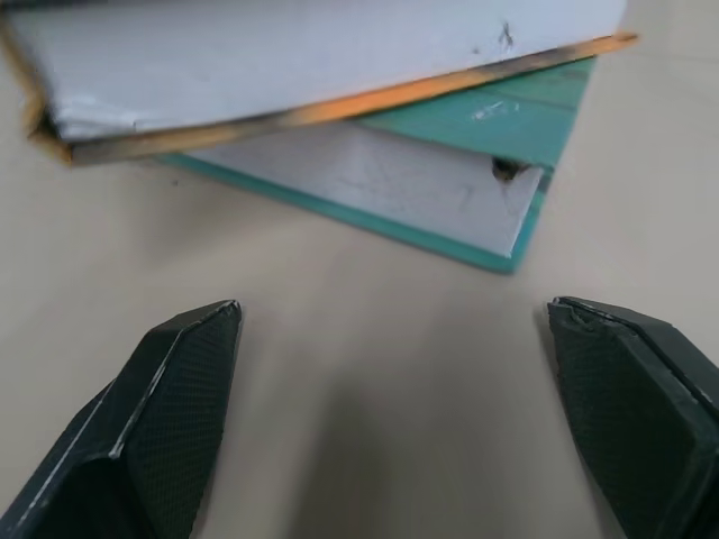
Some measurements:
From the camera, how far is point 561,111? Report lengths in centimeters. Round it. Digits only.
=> 10
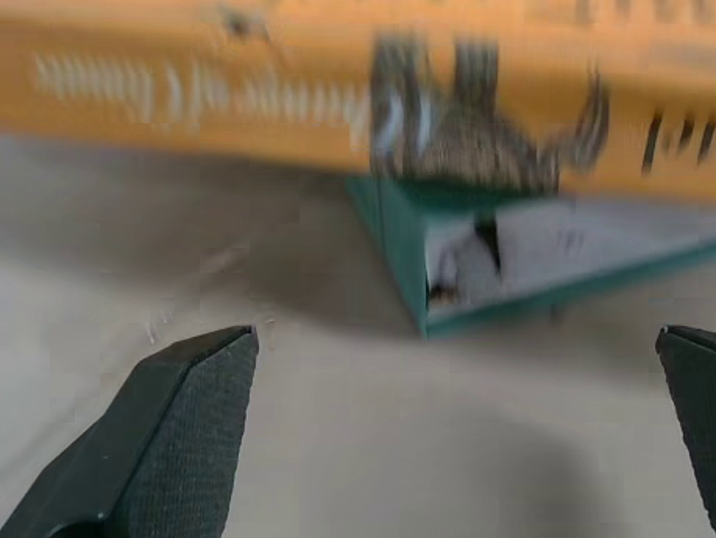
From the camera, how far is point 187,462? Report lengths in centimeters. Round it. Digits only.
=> 7
